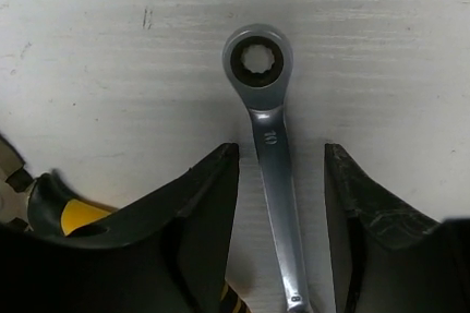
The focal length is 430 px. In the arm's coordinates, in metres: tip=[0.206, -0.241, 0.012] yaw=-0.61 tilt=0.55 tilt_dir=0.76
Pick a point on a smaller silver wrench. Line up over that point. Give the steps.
Smaller silver wrench: at (261, 89)
Going straight down, the gripper lands at: (279, 152)
Offset right in the picture ≈ -0.006 m
Offset up in the picture ≈ 0.024 m
Picture right, in the arm's axes = (cos(yaw), sin(yaw)) = (cos(-0.61), sin(-0.61)) = (0.820, -0.573)
Picture up, in the arm's axes = (-sin(yaw), cos(yaw)) = (0.573, 0.820)
Move = offset right × picture right + offset up × picture up = -0.006 × (0.820, -0.573) + 0.024 × (0.573, 0.820) = (0.009, 0.023) m
New position = tip + move = (0.206, -0.241) + (0.009, 0.023) = (0.215, -0.218) m
Distance to move = √(0.009² + 0.023²) = 0.025 m
Lined up to begin with (within 0.02 m)? 0.025 ≥ 0.02, so no
